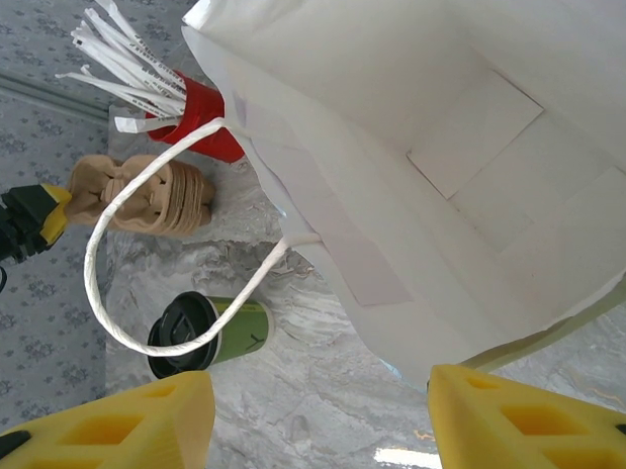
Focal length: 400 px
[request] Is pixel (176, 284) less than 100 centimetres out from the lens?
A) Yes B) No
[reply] A
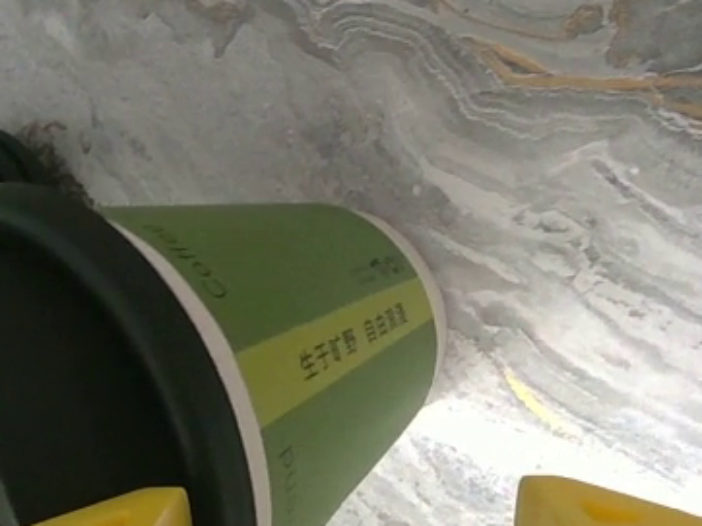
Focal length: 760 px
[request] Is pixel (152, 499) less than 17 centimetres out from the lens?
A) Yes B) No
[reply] A
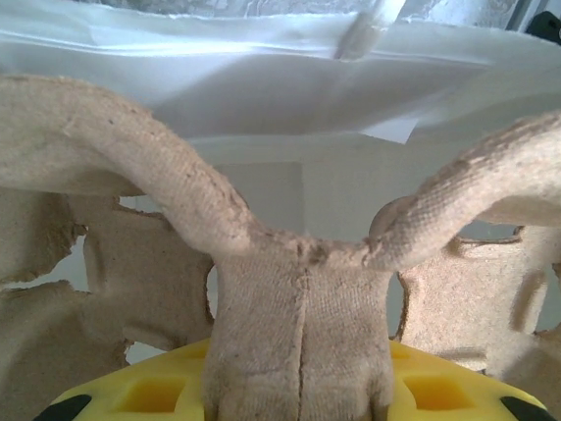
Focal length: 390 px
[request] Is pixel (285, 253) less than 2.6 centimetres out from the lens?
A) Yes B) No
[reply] B
